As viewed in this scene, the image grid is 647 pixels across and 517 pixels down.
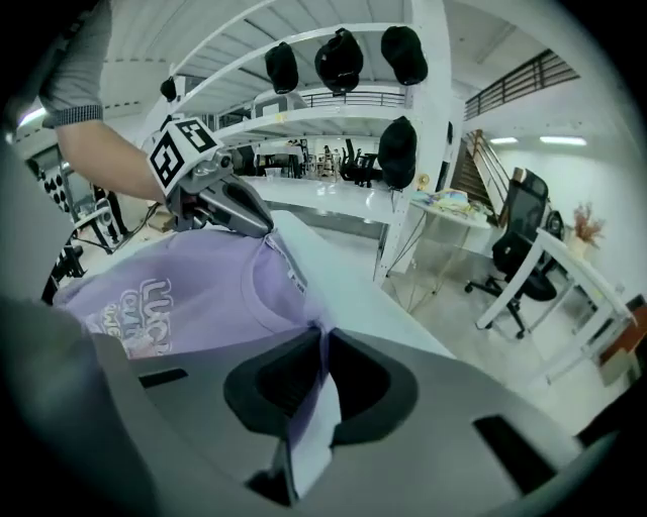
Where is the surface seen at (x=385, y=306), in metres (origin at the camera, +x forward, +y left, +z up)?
(0.169, -0.071, -0.059)

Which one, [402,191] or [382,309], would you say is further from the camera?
[402,191]

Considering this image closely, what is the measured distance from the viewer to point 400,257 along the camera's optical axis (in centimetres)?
110.5

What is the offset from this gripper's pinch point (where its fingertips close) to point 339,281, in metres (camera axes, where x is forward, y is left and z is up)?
(0.095, -0.025, 0.019)

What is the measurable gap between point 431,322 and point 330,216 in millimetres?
1189

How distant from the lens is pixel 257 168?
1.972m

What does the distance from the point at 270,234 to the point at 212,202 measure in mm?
85

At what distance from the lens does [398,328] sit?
14.4 cm

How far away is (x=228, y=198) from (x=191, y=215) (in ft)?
0.215

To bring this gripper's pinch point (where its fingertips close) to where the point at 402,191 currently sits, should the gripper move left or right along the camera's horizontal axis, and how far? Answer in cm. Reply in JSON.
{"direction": "right", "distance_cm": 31.2}

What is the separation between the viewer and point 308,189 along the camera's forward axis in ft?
3.026

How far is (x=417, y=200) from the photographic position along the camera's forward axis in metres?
0.646

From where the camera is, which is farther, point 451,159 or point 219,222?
point 451,159

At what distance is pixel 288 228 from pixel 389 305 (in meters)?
0.257

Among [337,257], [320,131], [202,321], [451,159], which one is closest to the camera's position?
[202,321]

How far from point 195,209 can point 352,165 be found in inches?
73.26

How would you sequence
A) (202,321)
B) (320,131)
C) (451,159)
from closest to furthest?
(202,321), (320,131), (451,159)

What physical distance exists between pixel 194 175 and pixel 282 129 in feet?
3.092

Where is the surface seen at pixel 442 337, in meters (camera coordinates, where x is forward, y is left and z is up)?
(0.730, -0.708, -0.497)

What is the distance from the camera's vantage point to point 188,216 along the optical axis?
0.172 metres

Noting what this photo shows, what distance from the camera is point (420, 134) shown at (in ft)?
1.293

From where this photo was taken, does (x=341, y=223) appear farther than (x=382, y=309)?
Yes

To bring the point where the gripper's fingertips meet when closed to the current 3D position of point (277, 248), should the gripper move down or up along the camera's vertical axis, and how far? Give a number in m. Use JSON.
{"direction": "up", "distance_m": 0.062}

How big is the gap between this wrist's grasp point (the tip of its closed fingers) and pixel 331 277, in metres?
0.106

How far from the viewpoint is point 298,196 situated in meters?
0.771

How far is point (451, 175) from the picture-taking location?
200.5 centimetres

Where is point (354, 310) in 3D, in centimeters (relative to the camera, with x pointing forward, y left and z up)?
(16.4, -3.2, -6.1)
